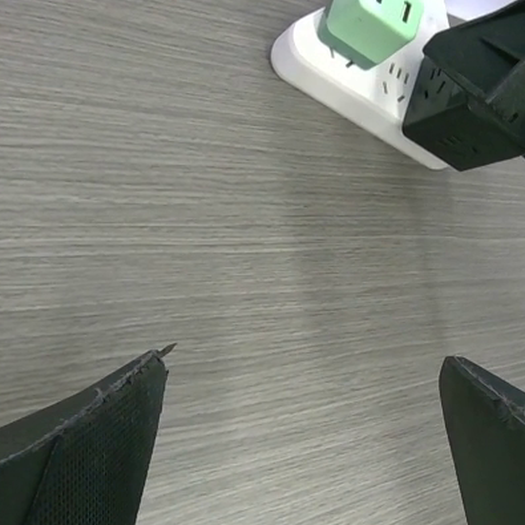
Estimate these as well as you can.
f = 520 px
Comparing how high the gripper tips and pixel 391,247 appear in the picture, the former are lower.
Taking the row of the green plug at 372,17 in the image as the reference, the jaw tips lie below it.
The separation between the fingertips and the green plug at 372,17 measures 0.207 meters.
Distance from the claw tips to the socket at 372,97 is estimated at 0.224 meters.
